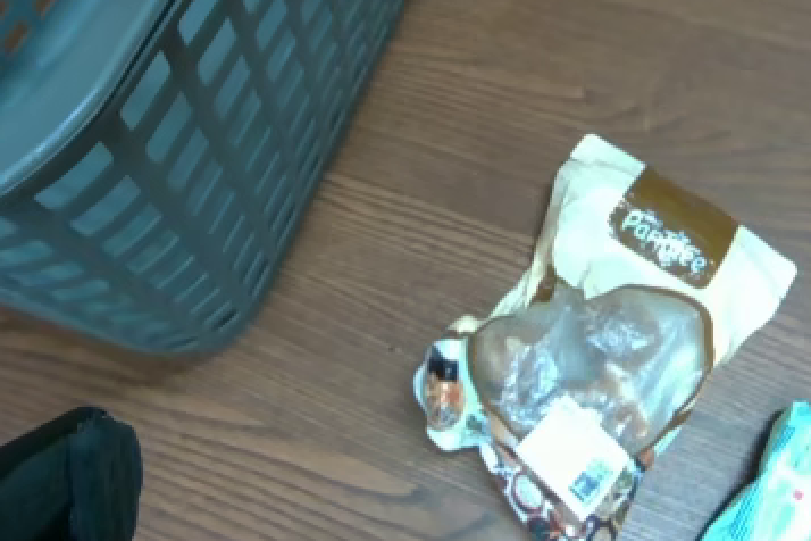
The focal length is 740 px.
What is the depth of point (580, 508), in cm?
37.2
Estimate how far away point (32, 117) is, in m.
0.203
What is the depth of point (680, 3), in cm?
56.0
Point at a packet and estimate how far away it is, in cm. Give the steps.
Pixel: (555, 385)
Edge pixels: (502, 300), (680, 421)
Size in the image = sqrt((680 - 502)^2 + (421 - 300)^2) = 215 px
True size: about 12.0 cm
Distance = focal length * true size / size in the image = 740 * 12.0 / 215 = 41.3 cm
